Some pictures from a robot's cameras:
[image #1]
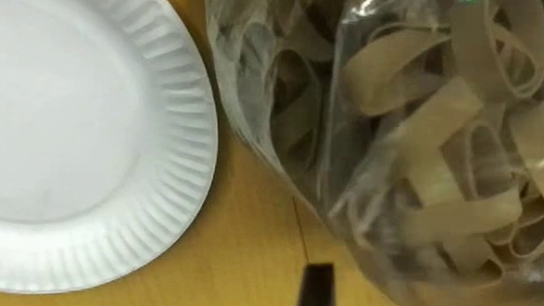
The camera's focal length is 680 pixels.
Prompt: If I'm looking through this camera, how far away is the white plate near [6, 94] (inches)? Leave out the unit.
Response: 15.3

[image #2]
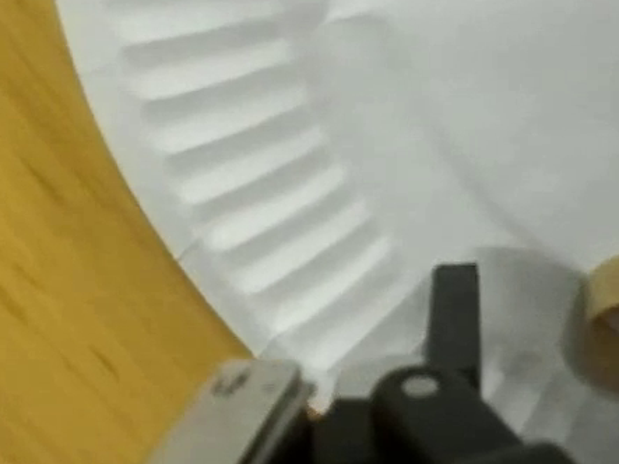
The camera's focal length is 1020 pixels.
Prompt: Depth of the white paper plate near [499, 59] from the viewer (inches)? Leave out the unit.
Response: 6.4

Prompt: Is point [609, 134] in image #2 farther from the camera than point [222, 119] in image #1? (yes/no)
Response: No.

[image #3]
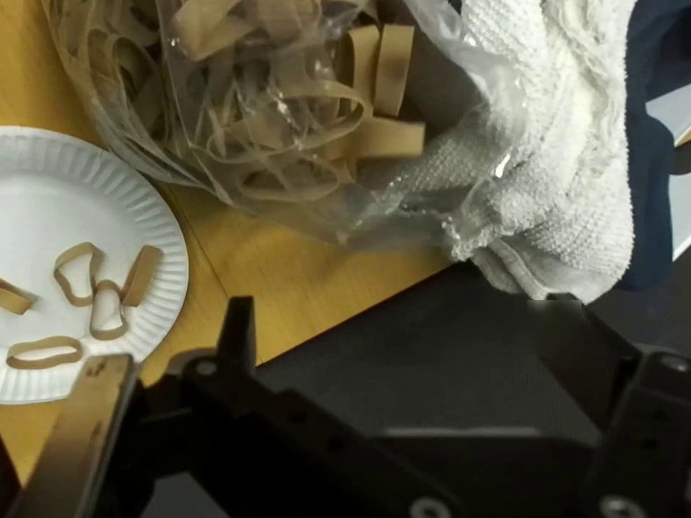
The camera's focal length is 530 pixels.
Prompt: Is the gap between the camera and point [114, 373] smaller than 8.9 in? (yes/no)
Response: Yes.

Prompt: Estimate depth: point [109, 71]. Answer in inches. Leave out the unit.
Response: 9.7

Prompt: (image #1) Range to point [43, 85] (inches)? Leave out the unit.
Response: 15.2

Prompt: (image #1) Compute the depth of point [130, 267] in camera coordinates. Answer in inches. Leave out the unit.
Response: 17.2

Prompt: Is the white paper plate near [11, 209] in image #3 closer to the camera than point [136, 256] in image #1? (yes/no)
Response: Yes.

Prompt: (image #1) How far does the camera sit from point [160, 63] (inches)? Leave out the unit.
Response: 14.9

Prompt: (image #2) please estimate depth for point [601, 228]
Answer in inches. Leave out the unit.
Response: 6.8

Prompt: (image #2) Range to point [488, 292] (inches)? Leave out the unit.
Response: 7.1

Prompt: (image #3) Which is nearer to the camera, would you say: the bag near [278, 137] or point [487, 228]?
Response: bag near [278, 137]

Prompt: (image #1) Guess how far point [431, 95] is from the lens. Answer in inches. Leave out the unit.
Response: 8.7

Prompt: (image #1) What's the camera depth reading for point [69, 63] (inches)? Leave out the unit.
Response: 15.0

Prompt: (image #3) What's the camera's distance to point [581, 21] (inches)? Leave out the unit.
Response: 12.0

